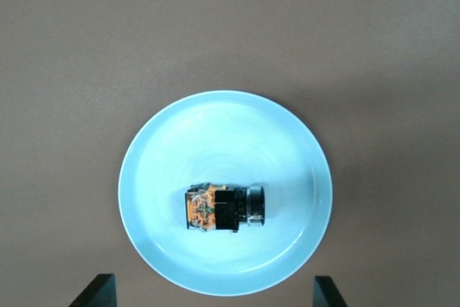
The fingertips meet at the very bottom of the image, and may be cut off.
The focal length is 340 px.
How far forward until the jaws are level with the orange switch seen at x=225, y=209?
11.5cm
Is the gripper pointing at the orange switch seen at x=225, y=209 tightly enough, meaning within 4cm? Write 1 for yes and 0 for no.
1
